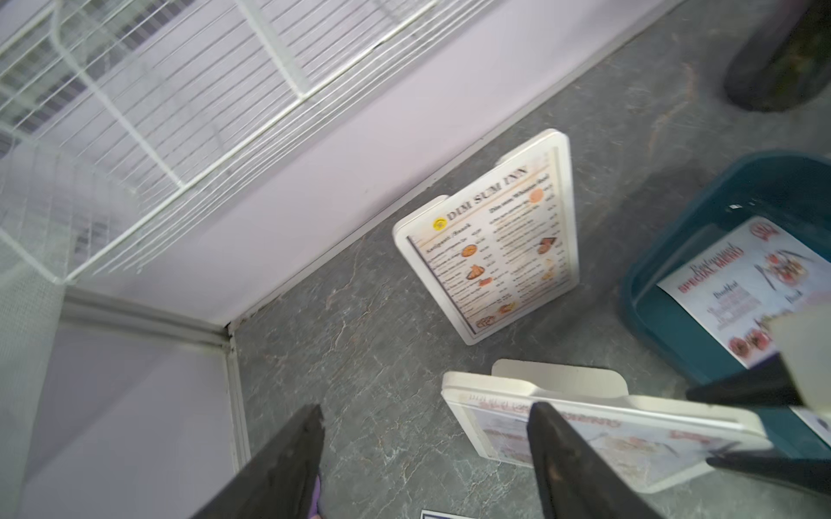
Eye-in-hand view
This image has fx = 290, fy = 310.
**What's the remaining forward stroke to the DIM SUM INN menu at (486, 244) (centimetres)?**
21

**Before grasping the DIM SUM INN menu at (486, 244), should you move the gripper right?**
yes

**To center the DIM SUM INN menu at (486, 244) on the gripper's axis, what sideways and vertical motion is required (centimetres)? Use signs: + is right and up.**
[7, -4]

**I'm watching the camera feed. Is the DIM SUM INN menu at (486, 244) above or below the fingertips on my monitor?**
above

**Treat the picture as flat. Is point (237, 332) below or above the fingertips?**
above

